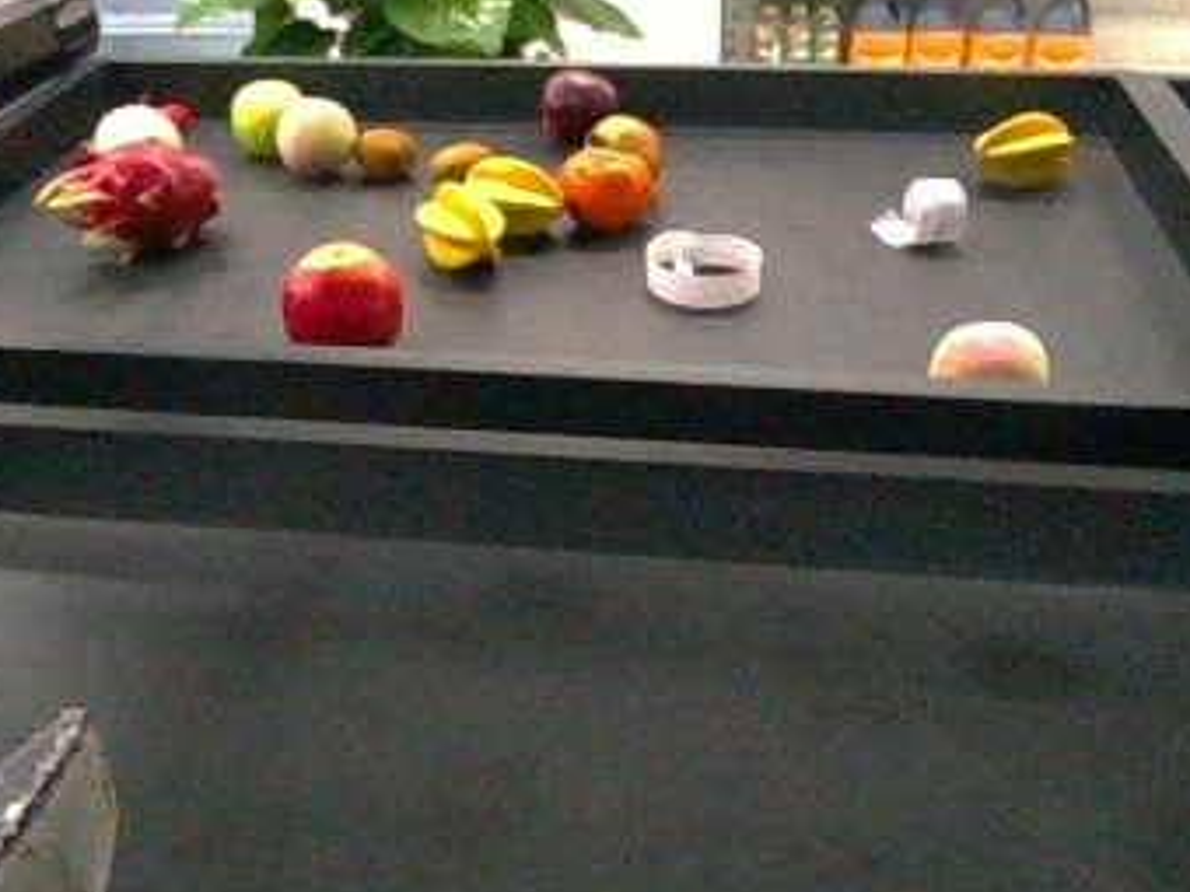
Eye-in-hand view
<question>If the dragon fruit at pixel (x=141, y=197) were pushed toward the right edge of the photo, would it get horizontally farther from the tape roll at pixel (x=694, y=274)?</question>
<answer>no</answer>
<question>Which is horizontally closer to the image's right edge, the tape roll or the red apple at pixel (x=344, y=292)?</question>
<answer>the tape roll</answer>
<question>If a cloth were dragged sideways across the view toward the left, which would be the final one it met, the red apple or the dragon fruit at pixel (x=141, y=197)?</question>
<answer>the dragon fruit</answer>
